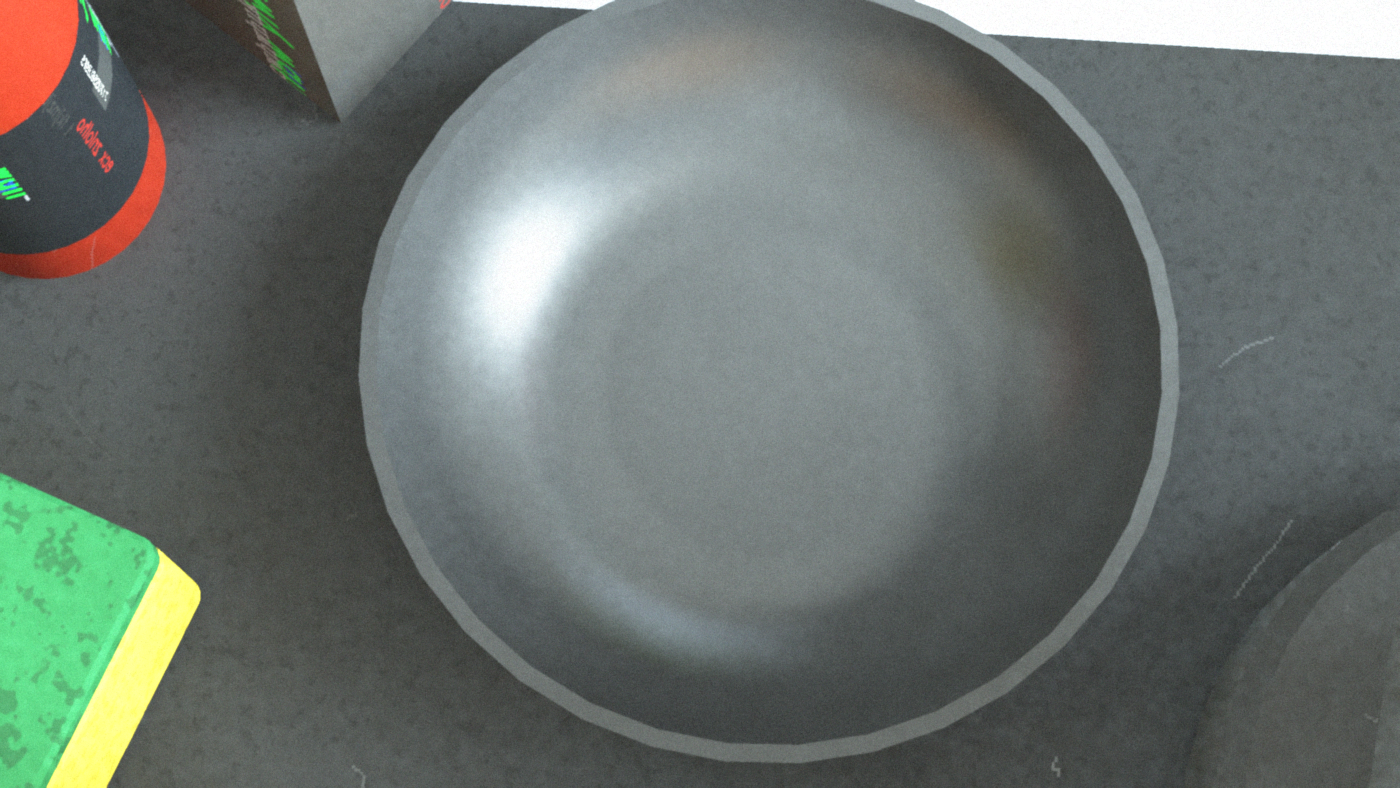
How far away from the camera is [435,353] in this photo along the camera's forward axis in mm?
432

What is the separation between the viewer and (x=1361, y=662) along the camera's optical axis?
0.401 meters

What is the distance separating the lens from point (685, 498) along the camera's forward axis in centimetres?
43.9

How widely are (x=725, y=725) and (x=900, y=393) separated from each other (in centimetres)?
7.3

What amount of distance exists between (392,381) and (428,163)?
3.9 centimetres

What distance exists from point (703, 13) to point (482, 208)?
5.3 centimetres

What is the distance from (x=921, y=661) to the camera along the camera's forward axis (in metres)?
0.419

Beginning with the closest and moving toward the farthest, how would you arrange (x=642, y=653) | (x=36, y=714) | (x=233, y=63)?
(x=36, y=714)
(x=642, y=653)
(x=233, y=63)

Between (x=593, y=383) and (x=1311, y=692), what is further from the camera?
(x=593, y=383)

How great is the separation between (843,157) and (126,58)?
138mm

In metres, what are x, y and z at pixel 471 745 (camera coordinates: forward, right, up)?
(0.432, -0.040, -0.062)

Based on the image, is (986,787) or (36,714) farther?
(986,787)

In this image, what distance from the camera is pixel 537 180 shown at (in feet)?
1.455

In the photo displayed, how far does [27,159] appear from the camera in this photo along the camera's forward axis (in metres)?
0.400

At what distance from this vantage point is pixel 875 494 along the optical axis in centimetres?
43.9

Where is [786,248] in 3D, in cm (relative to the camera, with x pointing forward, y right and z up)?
(45.1, 1.6, 2.7)

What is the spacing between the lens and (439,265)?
0.433 metres

